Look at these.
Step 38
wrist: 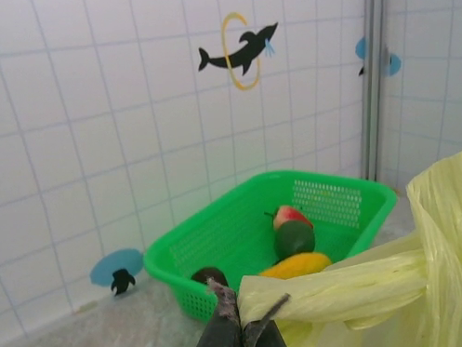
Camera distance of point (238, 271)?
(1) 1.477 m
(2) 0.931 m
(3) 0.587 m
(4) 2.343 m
3
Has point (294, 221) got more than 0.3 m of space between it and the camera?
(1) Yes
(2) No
1
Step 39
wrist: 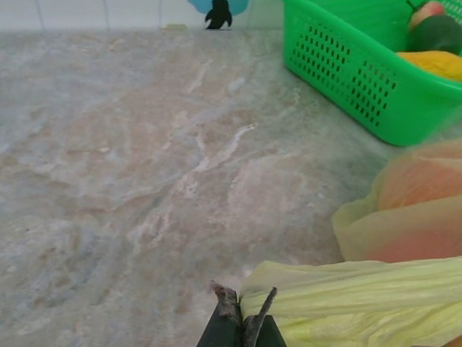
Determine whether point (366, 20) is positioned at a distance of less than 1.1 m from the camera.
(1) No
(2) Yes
2
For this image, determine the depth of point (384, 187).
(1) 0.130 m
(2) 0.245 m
2
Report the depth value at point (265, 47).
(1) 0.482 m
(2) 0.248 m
1
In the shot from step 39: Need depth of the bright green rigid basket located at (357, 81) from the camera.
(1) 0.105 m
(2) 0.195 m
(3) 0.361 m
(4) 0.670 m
3
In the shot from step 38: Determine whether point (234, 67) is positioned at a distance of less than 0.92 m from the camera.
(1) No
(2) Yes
2
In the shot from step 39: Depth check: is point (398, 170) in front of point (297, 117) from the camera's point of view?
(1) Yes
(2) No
1
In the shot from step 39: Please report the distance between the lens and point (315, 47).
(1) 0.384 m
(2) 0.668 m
1
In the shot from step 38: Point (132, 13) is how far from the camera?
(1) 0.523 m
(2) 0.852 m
1
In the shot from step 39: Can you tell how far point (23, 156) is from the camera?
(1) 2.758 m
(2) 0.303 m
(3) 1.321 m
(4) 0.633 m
2
